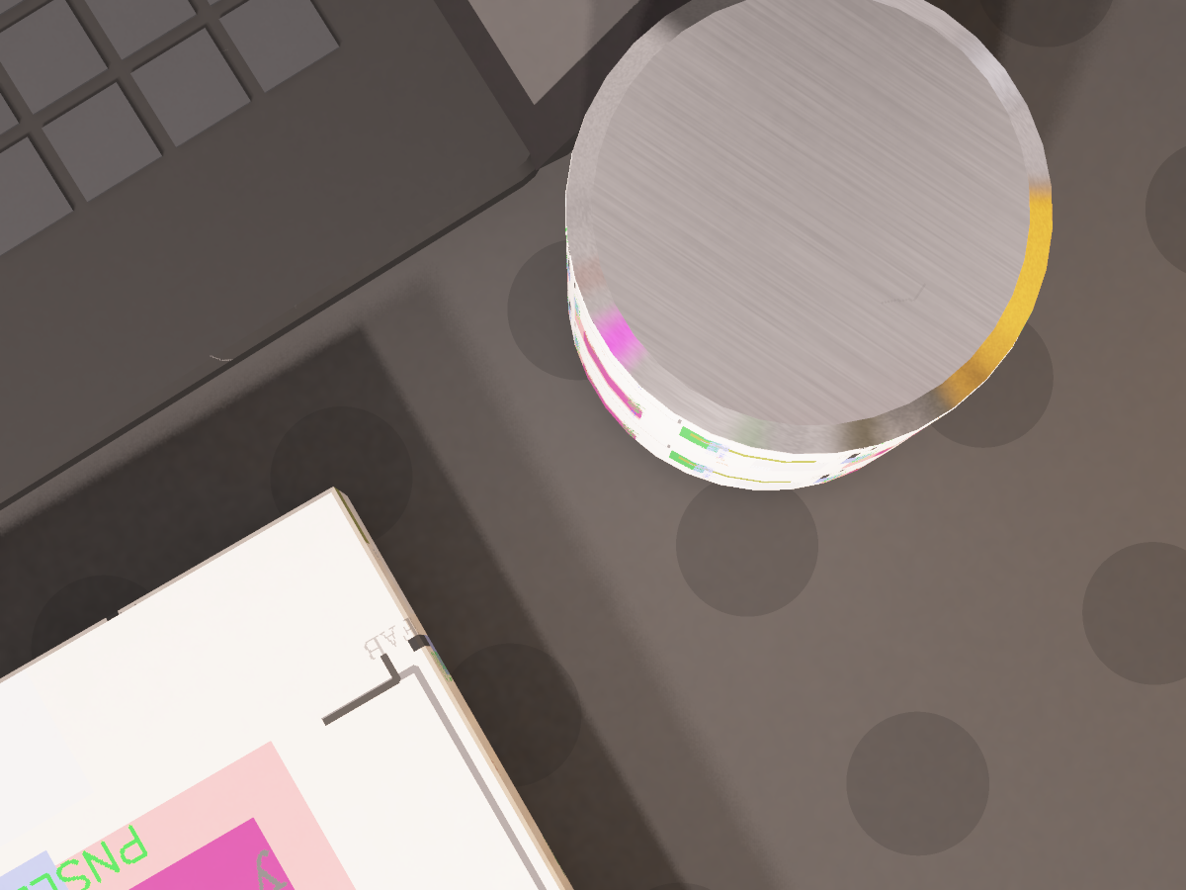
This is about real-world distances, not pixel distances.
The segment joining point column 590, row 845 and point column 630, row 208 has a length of 15 cm.
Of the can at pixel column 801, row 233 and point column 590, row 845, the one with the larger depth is point column 590, row 845.
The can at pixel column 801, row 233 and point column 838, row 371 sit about 2 cm from each other.
